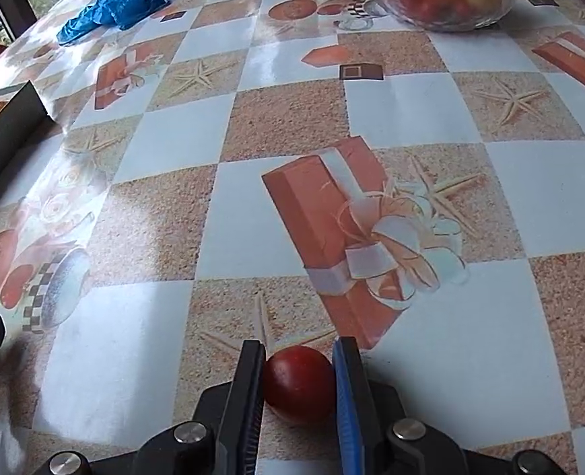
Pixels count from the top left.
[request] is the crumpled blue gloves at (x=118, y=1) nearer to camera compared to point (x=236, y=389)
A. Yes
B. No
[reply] B. No
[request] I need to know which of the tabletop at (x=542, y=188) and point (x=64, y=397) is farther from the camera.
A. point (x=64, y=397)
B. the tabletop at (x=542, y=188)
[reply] B. the tabletop at (x=542, y=188)
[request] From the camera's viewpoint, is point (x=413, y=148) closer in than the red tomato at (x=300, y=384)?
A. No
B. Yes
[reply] A. No
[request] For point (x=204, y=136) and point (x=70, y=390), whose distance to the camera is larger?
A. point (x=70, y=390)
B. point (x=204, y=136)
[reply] B. point (x=204, y=136)
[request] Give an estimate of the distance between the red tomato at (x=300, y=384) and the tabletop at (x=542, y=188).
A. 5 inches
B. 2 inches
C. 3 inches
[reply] A. 5 inches
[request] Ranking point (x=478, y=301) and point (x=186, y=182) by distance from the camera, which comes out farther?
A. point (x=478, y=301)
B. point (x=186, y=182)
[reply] B. point (x=186, y=182)
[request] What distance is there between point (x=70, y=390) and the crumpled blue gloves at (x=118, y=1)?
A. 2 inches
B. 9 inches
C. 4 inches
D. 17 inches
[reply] D. 17 inches
